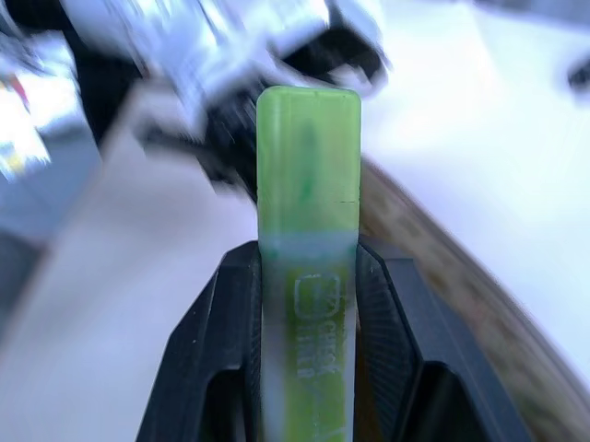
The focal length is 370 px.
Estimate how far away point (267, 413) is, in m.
0.093
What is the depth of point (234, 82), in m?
0.164
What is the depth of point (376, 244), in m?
0.090
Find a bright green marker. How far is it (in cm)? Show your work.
Pixel: (308, 126)
Edges: (263, 264), (354, 264)
Size in the image = 354 - 263 = 91 px
Actual size ≈ 2.3 cm
Depth = focal length · actual size / size in the image = 370 · 2.3 / 91 = 9.4 cm
